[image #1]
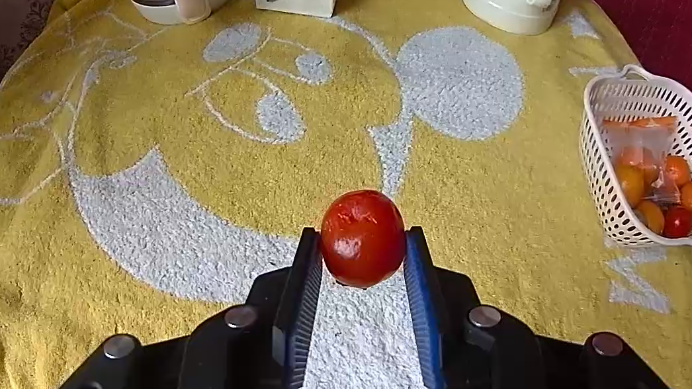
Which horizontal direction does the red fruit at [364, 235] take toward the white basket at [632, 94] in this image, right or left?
right
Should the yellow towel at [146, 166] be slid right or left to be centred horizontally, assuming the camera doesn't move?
right
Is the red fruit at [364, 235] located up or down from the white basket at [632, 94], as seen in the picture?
down
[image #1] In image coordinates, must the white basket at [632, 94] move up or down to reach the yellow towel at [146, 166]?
down
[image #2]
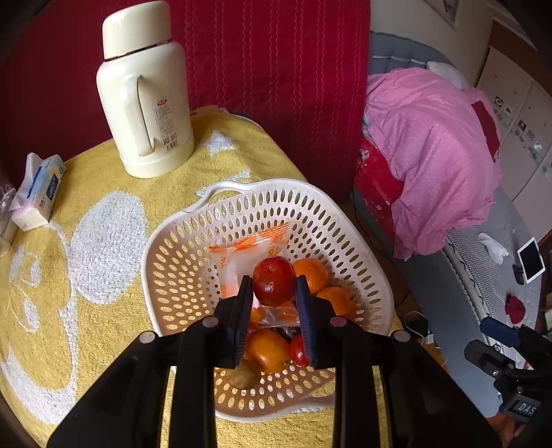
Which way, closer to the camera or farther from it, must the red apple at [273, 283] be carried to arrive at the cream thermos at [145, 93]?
farther
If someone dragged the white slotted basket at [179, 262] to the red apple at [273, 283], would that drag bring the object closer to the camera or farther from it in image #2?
closer
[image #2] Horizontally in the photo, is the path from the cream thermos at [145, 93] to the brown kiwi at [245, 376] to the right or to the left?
right
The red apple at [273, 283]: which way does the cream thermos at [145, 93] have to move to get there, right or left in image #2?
right
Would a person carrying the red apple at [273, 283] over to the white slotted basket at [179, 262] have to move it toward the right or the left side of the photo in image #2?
left
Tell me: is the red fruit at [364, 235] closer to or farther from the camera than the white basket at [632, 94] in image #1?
closer
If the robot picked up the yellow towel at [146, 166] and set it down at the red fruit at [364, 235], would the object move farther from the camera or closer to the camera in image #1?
closer
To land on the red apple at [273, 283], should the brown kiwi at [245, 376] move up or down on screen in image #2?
up
